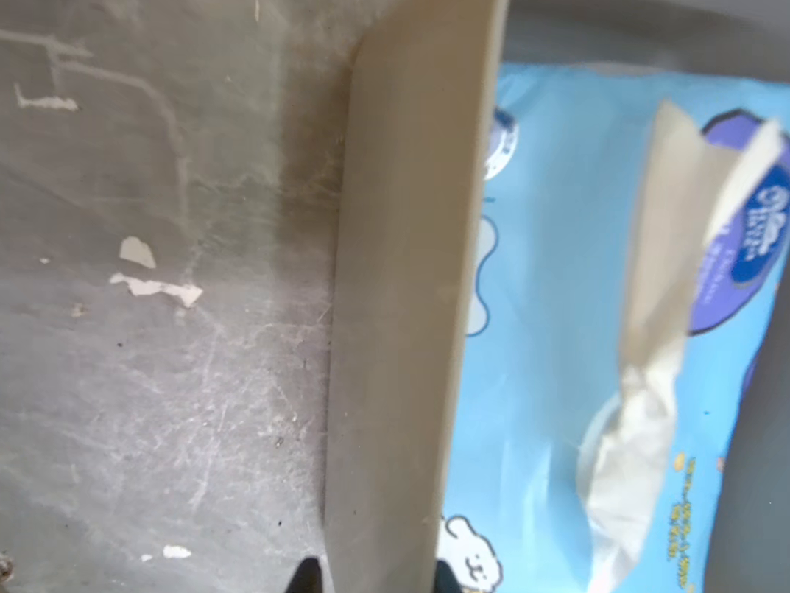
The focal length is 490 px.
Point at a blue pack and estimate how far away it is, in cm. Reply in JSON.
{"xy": [575, 354], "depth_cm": 9.8}
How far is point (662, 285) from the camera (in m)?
0.098
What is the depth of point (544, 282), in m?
0.095
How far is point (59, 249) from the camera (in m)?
0.130
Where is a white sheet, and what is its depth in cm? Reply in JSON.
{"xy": [650, 339], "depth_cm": 9.8}
